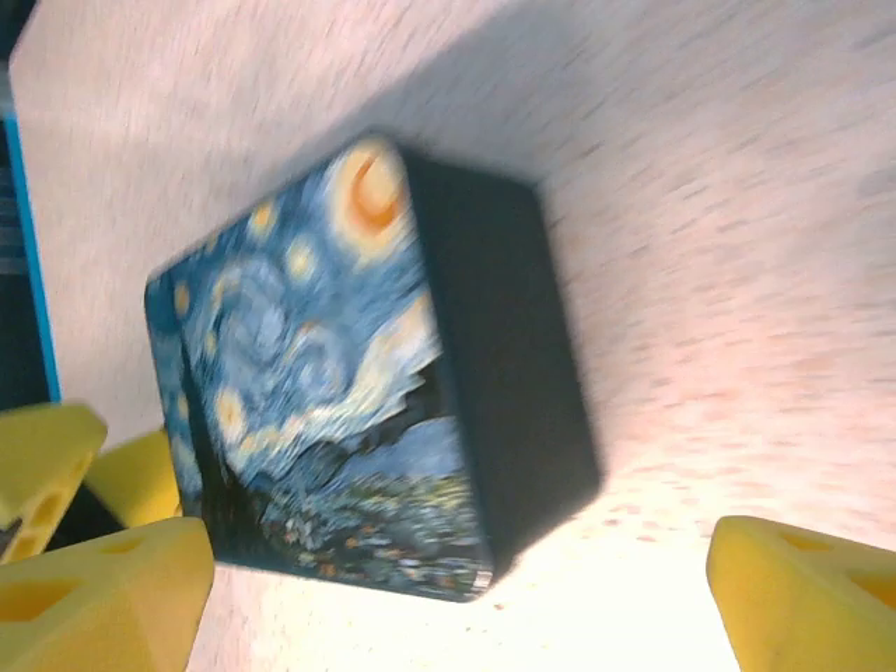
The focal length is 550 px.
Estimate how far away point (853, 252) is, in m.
0.143
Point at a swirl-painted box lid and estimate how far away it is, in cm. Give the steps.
Position in the image: (378, 423)
Endpoints: (319, 166), (414, 592)
Size in pixels = √((414 - 319)² + (592 - 166)²) = 436 px
True size ≈ 12.6 cm
Distance from the camera = focal length · true size / size in pixels = 550 · 12.6 / 436 = 15.9 cm
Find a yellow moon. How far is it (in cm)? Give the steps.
Position in the image: (368, 185)
Endpoints: (361, 141), (375, 261)
Size in pixels = √((375 - 361)² + (261 - 141)²) = 121 px
True size ≈ 3.3 cm
Distance from the camera = focal length · true size / size in pixels = 550 · 3.3 / 121 = 15.0 cm
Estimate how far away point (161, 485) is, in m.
0.262
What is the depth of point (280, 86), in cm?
29.3
